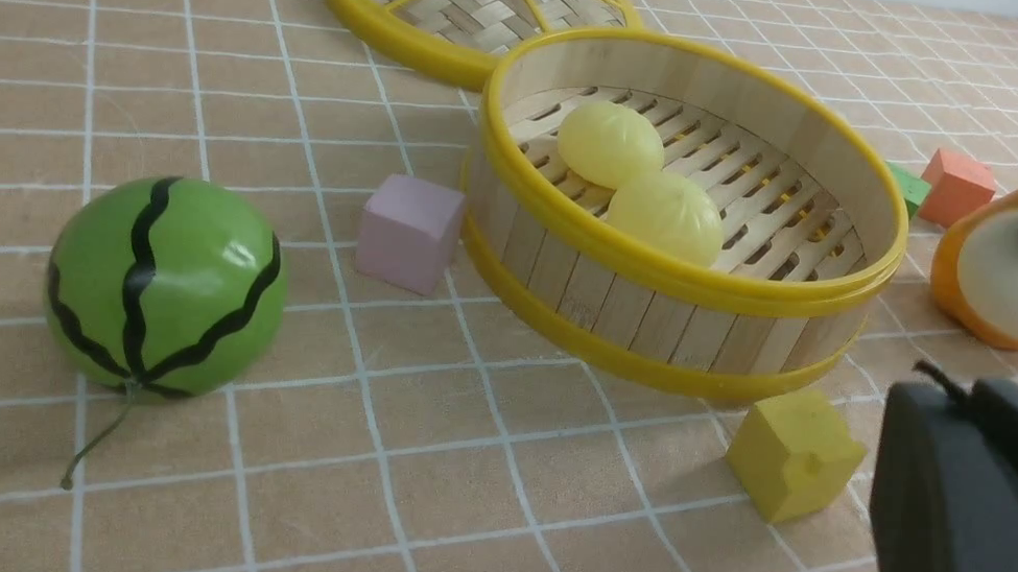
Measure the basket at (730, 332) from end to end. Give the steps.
True span ≈ 19.2 cm
Edge pixels: (480, 118), (866, 311)
Span in pixels = √((866 - 480)² + (311 - 118)²) = 432 px
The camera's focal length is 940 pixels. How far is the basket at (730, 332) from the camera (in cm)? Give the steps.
Depth = focal length · true span / span in pixels = 940 · 19.2 / 432 = 41.8 cm
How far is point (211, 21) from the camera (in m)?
0.540
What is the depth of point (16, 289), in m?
0.352
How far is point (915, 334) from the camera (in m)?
0.496
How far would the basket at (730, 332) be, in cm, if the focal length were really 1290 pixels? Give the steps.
Depth = focal length · true span / span in pixels = 1290 · 19.2 / 432 = 57.3 cm
